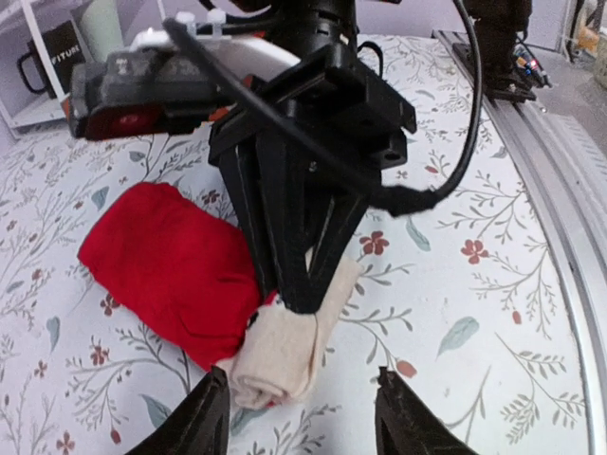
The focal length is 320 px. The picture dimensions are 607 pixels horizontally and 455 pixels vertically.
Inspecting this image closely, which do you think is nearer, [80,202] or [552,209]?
[552,209]

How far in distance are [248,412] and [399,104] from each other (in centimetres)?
15.6

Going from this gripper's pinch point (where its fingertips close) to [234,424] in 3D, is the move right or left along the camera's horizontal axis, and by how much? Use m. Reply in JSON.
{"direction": "left", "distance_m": 0.030}

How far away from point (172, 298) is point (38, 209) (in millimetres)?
227

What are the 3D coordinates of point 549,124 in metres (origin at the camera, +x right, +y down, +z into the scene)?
(0.267, -0.105, 0.265)

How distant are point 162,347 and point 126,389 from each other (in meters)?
0.031

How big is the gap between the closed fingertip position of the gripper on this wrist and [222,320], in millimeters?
57

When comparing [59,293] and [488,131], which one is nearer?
[59,293]

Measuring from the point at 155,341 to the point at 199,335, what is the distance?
41mm

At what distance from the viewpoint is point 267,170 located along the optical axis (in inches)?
5.15

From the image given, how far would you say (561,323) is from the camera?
0.441 feet

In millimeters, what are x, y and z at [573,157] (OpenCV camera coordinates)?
(257, -61, 226)

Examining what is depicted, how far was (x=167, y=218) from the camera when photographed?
19.4 centimetres

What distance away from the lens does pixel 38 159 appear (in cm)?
33.3

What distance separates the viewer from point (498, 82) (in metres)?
0.312

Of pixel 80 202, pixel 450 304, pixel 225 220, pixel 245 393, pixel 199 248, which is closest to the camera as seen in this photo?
pixel 245 393

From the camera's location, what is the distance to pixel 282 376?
113 mm

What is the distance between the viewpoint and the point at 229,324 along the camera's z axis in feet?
0.447

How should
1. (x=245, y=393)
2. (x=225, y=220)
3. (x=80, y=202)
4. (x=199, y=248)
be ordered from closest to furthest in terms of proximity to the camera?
1. (x=245, y=393)
2. (x=199, y=248)
3. (x=225, y=220)
4. (x=80, y=202)

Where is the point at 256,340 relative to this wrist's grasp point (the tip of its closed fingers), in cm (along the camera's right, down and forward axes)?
(-1.8, -0.6, 2.7)

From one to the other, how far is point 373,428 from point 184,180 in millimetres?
221

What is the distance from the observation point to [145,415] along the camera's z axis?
0.420 feet

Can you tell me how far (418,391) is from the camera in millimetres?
128

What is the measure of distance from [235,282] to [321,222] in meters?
0.050

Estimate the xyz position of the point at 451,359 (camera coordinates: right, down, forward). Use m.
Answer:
(0.073, 0.066, 0.135)

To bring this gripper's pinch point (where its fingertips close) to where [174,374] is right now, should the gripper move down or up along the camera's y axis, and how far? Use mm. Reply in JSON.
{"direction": "down", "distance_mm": 25}

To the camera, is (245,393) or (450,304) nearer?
(245,393)
